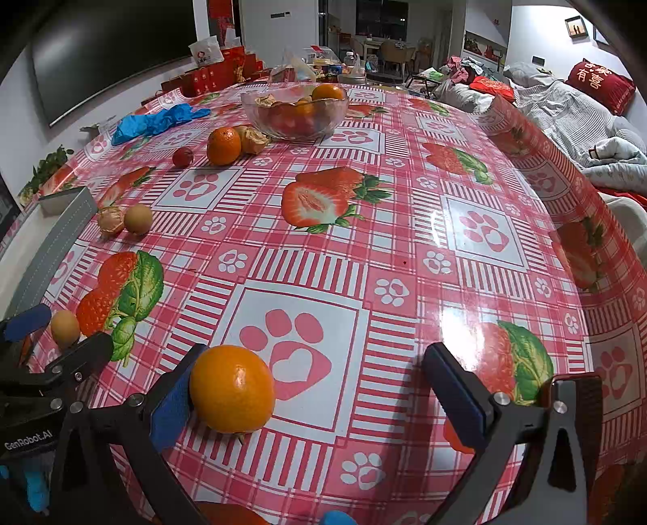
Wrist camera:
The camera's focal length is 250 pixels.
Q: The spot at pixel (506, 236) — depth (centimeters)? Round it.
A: Roughly 16 centimeters from the viewpoint.
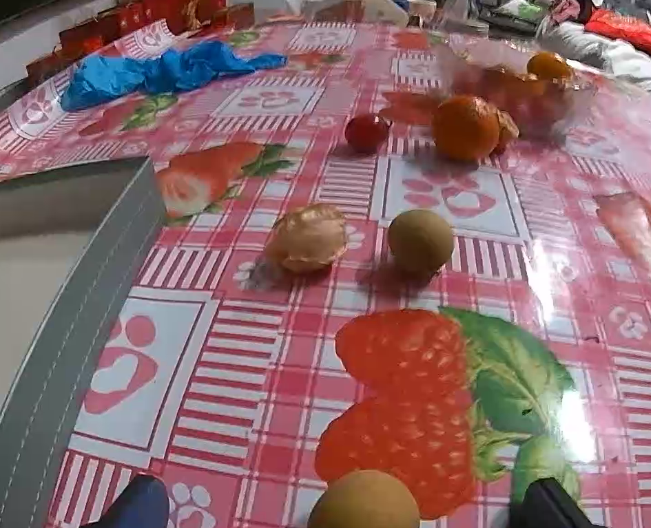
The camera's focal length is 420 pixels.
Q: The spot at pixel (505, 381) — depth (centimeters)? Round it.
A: Roughly 13 centimeters from the viewpoint.
